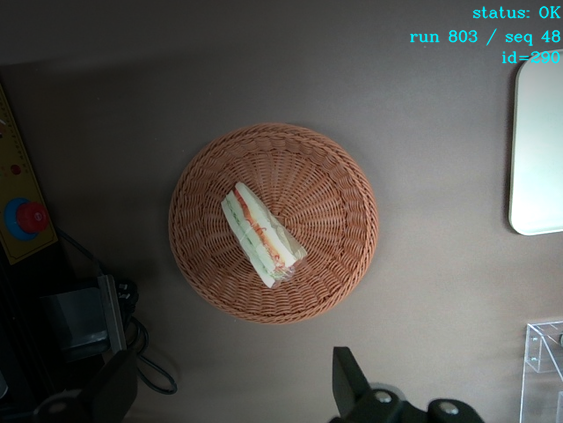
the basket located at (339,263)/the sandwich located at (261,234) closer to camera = sandwich
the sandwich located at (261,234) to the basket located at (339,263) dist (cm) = 14.7
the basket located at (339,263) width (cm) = 29.3
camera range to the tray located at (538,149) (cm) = 50.3
